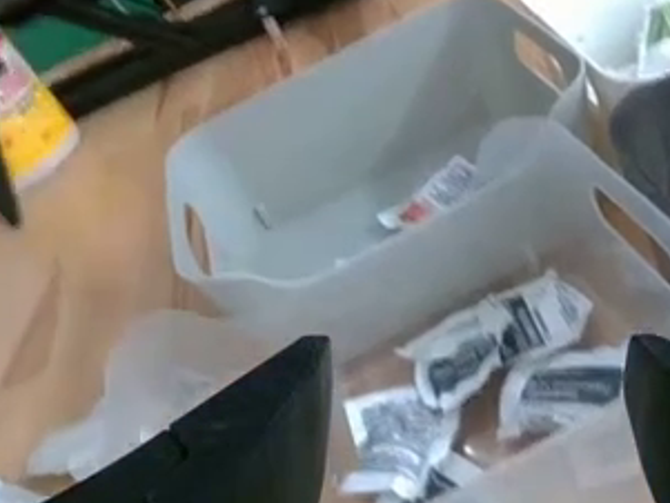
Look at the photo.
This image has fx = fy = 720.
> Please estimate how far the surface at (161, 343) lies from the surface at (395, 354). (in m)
0.100 metres
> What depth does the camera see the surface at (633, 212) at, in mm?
231 millimetres
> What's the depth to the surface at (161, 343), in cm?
29.4 centimetres
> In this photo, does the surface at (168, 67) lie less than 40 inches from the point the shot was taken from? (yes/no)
Yes
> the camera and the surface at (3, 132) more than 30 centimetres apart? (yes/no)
Yes
